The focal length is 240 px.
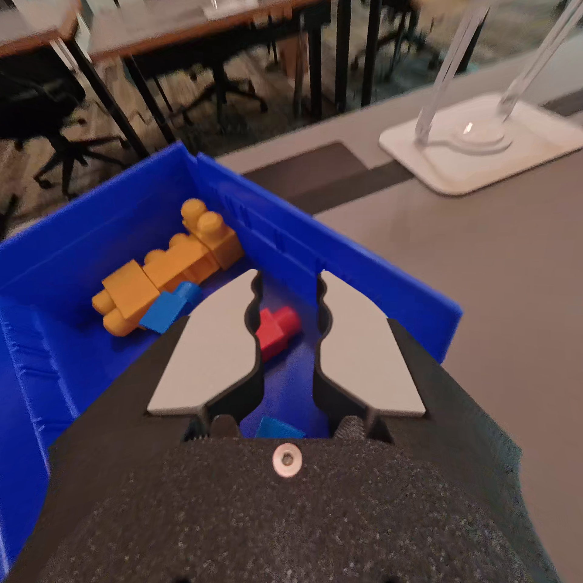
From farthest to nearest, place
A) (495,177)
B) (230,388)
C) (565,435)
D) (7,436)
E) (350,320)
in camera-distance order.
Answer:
(495,177), (565,435), (7,436), (350,320), (230,388)

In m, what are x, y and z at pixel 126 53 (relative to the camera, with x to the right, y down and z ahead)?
(-0.665, -0.959, 0.985)

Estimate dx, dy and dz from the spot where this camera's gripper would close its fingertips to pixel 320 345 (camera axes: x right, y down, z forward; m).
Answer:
(0.011, 0.027, -0.063)

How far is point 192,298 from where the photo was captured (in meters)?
0.24

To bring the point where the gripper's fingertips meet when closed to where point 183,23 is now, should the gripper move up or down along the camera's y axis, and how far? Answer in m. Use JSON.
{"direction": "up", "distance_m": 1.093}

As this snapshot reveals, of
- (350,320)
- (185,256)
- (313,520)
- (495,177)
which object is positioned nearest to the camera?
(313,520)

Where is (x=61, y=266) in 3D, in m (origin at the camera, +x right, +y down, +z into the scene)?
(-0.212, -0.023, 0.225)

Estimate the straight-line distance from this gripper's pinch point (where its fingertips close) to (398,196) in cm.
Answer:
24.2

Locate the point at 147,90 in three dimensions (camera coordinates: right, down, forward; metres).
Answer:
(-0.783, -1.093, 1.329)

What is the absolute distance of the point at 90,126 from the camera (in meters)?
2.21

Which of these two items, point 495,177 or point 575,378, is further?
point 495,177

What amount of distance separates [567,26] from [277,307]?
45.2 cm

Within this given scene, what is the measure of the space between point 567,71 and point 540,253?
1.391ft

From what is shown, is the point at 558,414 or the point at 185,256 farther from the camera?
the point at 185,256

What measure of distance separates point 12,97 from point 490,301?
7.101 ft

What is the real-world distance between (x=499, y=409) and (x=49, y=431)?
0.30 metres

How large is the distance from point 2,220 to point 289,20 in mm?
2059

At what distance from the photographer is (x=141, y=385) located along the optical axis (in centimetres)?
6.7

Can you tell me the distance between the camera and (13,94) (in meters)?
1.27

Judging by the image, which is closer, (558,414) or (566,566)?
(566,566)

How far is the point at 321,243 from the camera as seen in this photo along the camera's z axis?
6.76 inches

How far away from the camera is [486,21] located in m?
2.30

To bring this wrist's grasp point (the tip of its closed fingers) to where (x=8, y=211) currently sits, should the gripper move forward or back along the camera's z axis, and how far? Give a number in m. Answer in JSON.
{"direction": "forward", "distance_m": 1.492}

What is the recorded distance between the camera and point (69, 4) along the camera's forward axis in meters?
1.08

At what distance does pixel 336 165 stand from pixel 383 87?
2.17 m

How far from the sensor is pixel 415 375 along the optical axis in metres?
0.07

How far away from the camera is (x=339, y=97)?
1717 mm
